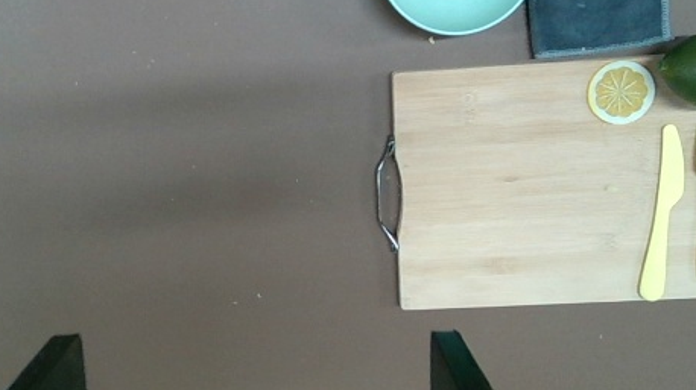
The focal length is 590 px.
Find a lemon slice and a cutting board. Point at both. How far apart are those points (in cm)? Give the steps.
Lemon slice: pixel (620, 87), depth ≈ 52.8 cm
Cutting board: pixel (529, 198), depth ≈ 55.6 cm
Offset across the image ≈ 12.6 cm
Depth offset = 55.6 − 52.8 = 2.8 cm
Distance = √(offset across the image² + depth offset²) = √(12.6² + 2.8²) = 12.9 cm
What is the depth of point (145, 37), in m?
0.547
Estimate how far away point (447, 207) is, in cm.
56.1
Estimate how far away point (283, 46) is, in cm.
54.4
